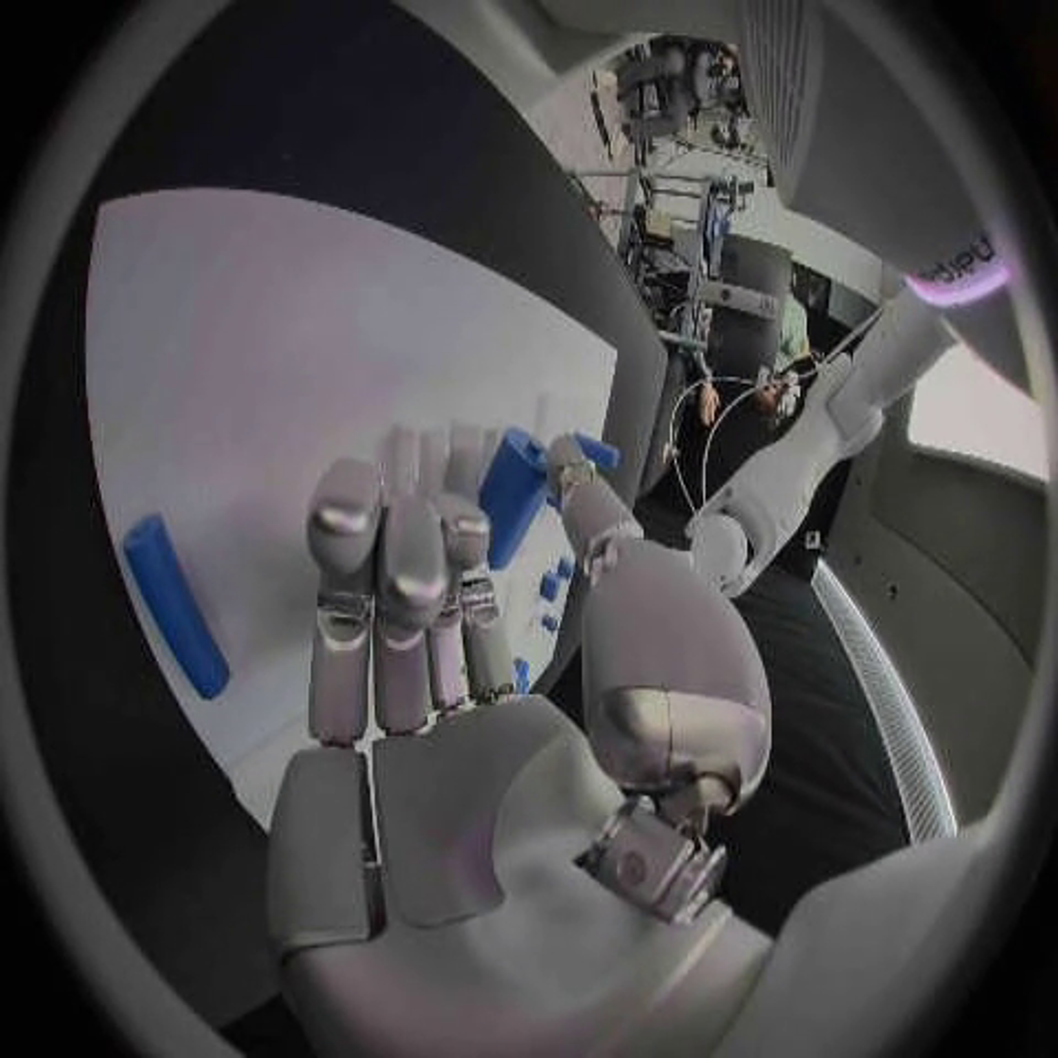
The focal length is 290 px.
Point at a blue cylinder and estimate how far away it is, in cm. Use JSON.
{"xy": [512, 494], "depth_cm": 15.0}
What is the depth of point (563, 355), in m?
0.205
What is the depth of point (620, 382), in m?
0.339
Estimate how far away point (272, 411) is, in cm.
7.1
